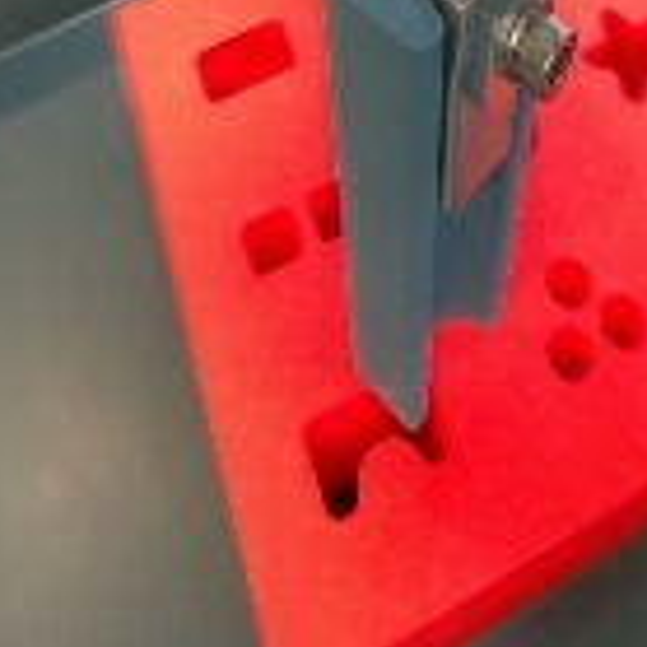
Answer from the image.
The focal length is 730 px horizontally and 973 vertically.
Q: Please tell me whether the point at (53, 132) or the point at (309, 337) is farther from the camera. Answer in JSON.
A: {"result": "point at (53, 132)"}
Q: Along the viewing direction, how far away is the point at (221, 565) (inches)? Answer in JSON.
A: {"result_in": 10}
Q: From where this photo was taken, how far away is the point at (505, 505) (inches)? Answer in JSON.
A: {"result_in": 8}
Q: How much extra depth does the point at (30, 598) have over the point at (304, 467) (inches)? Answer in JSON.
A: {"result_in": 2}
